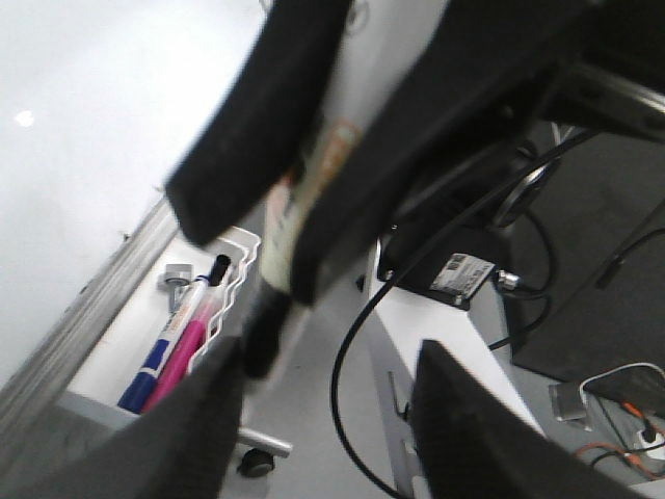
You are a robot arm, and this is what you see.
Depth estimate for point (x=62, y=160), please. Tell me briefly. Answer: About 24.3 cm from the camera.
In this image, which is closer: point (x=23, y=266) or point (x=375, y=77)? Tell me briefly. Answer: Point (x=375, y=77) sits closer.
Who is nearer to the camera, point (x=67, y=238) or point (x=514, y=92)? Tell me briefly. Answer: Point (x=514, y=92), I think.
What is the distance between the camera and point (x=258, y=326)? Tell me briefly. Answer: I'd estimate 11.1 cm.
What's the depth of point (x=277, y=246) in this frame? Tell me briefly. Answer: Roughly 10.4 cm.
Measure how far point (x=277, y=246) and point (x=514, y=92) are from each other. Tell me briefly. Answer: About 6.1 cm, straight-line.
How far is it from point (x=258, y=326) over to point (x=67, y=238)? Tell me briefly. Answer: About 16.4 cm apart.
